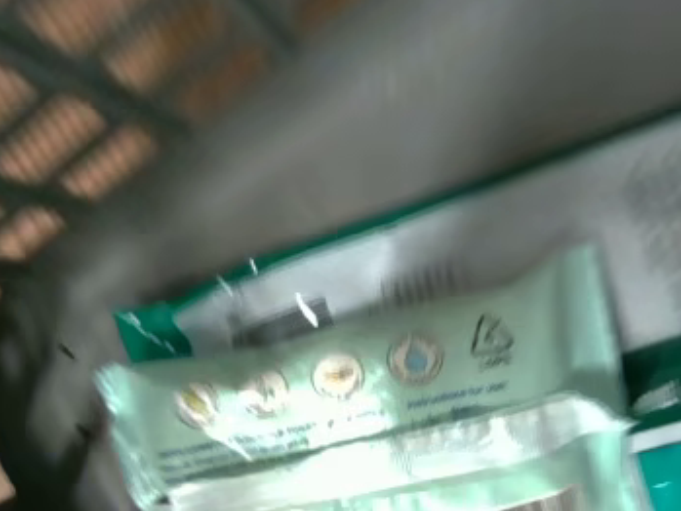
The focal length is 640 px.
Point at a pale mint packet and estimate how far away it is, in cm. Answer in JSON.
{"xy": [451, 357], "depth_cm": 14.5}
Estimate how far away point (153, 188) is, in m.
0.179
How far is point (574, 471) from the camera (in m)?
0.144
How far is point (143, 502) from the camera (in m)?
0.171
